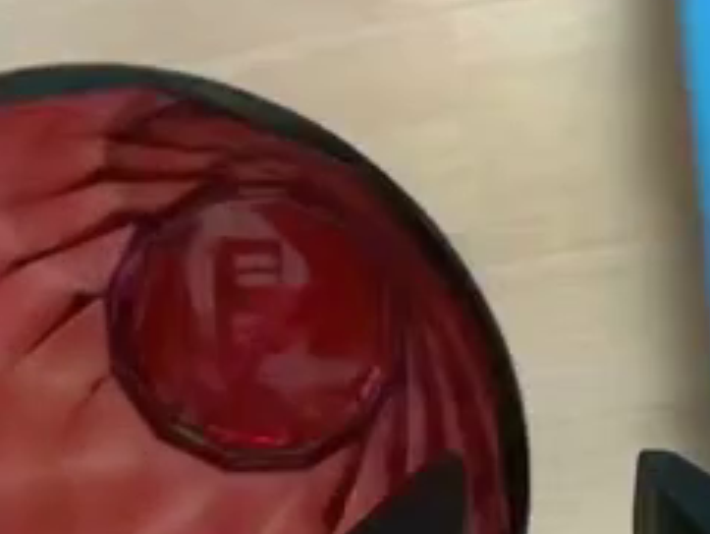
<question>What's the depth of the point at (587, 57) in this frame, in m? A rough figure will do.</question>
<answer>0.21 metres</answer>
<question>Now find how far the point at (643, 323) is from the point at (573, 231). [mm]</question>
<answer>26 millimetres</answer>
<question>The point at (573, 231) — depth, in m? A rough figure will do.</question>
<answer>0.21 metres</answer>
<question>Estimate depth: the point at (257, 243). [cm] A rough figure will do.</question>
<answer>22 centimetres</answer>
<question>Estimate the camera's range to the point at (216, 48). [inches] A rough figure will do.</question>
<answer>8 inches</answer>
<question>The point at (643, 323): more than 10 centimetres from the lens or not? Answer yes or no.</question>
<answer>yes</answer>
